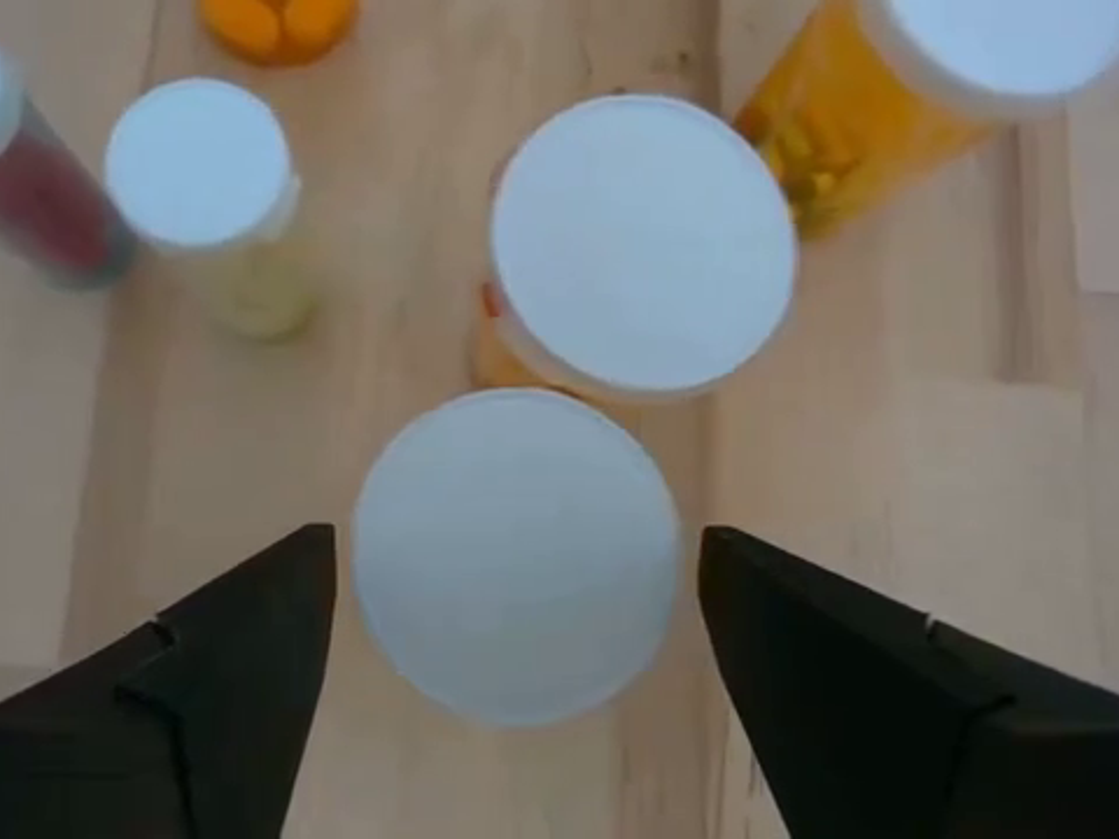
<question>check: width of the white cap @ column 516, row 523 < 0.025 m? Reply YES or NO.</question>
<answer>NO</answer>
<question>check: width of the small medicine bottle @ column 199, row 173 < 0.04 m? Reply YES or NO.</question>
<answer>YES</answer>
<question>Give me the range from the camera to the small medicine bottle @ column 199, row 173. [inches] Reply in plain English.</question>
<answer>The small medicine bottle @ column 199, row 173 sits 4.3 in from the camera.</answer>
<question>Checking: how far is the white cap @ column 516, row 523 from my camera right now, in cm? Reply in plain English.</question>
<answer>The distance between the lens and the white cap @ column 516, row 523 is 10.1 cm.</answer>
